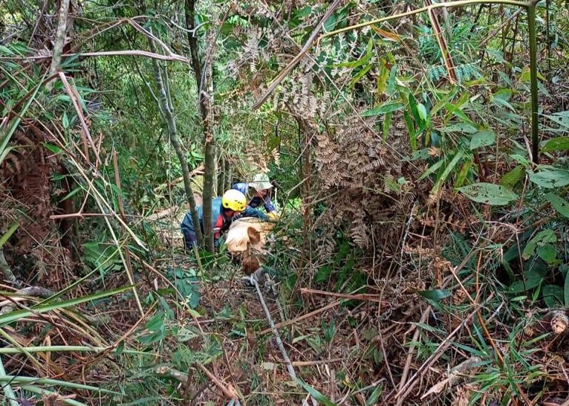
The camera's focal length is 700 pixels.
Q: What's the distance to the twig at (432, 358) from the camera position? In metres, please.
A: The depth is 3.011m.
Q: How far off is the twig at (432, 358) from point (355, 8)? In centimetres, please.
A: Straight line: 172.3cm.
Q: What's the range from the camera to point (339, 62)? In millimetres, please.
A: About 3408mm from the camera.
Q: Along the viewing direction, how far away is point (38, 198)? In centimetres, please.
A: The camera is 369.9cm from point (38, 198).
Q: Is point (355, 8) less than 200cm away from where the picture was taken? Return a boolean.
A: False
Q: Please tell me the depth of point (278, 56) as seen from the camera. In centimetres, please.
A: It's 349.4cm away.
